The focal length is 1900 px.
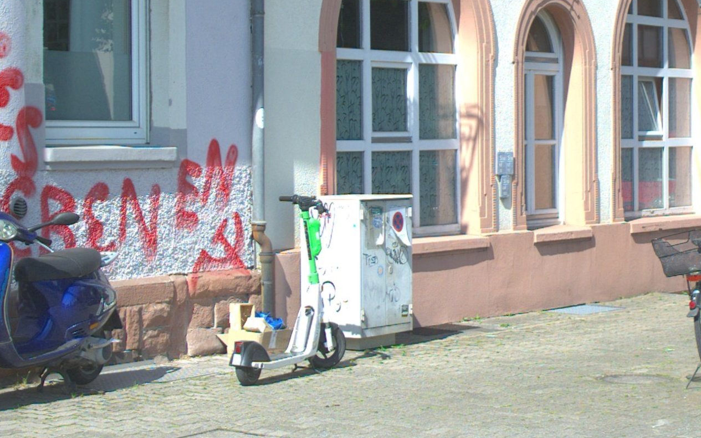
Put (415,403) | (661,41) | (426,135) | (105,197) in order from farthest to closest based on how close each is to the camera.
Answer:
1. (661,41)
2. (426,135)
3. (105,197)
4. (415,403)

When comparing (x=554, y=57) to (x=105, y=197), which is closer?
(x=105, y=197)

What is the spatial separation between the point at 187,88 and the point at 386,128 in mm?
2708

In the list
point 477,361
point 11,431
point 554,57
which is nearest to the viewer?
point 11,431

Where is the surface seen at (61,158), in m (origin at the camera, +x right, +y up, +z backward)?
(-1.83, 0.38, -11.99)

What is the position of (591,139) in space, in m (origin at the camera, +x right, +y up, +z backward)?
(2.27, 0.74, -17.90)

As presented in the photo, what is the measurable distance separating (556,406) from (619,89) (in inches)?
290

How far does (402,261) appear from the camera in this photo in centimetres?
1388

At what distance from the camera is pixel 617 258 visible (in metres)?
18.1

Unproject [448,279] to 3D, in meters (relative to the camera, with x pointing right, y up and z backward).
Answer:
(0.81, -0.50, -15.65)

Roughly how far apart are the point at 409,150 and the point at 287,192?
1.92m

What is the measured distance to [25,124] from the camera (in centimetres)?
1178

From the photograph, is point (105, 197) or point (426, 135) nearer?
point (105, 197)

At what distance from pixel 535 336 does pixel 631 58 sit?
426 centimetres

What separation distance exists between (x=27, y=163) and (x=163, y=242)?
1.38 meters

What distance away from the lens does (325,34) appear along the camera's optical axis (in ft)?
46.7

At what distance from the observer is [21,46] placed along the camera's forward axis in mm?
11735

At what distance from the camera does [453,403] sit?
11.3m

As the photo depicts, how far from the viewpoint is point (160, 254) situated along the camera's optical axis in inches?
506

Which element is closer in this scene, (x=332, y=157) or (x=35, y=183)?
(x=35, y=183)

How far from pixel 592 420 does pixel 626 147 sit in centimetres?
786

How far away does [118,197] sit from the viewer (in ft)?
41.0

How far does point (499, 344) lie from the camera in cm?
1458
